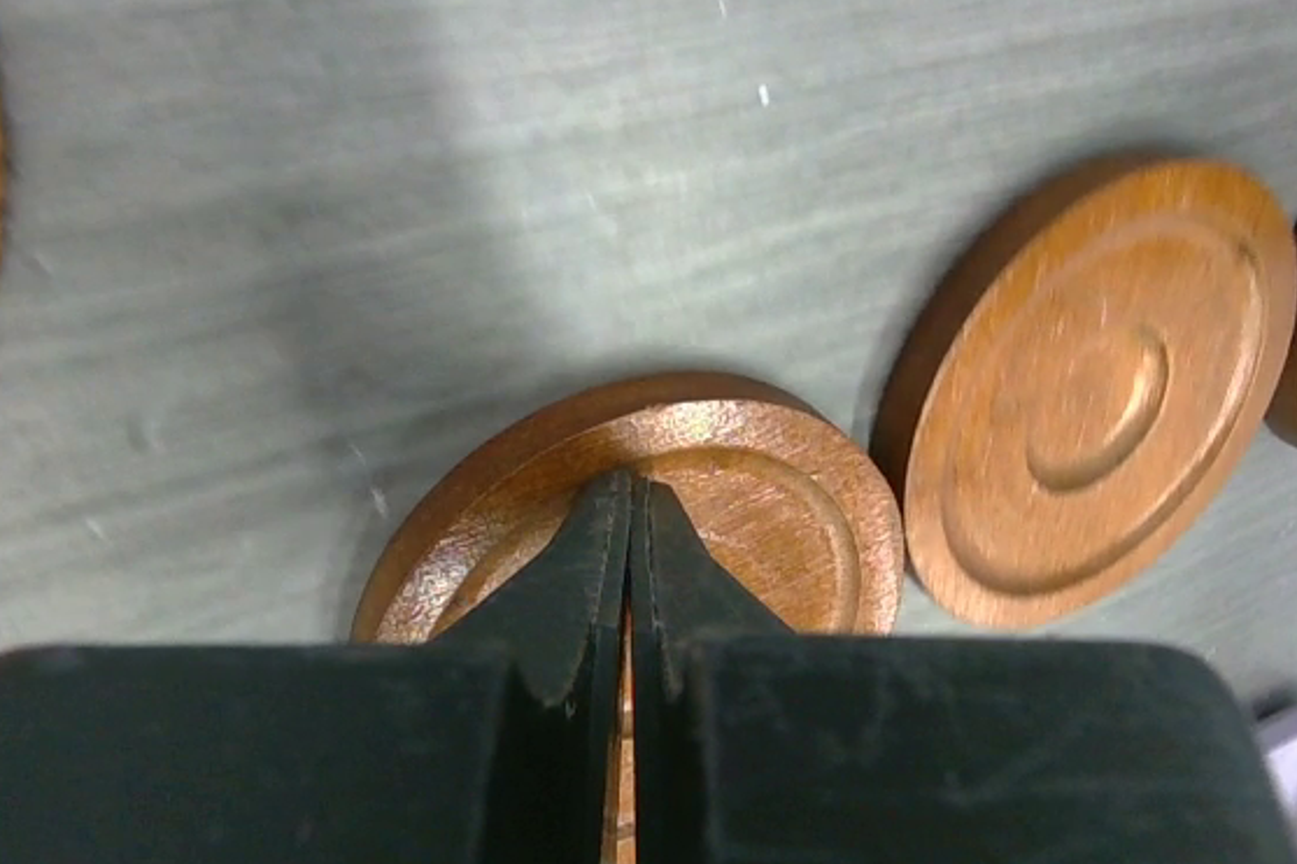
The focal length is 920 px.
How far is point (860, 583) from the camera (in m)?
0.181
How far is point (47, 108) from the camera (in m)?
0.105
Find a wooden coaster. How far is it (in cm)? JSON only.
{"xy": [1079, 392], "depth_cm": 19.4}
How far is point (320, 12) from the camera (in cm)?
11.3
